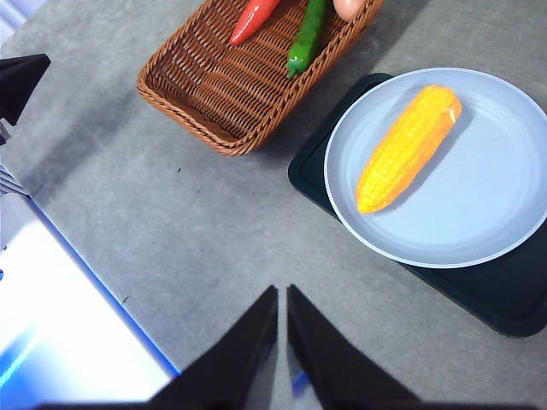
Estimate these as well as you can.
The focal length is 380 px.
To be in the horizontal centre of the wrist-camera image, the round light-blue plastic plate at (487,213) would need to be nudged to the left.
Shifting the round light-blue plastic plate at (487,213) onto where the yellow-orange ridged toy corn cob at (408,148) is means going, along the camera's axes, 3 inches to the left, 2 inches up and 0 inches forward.
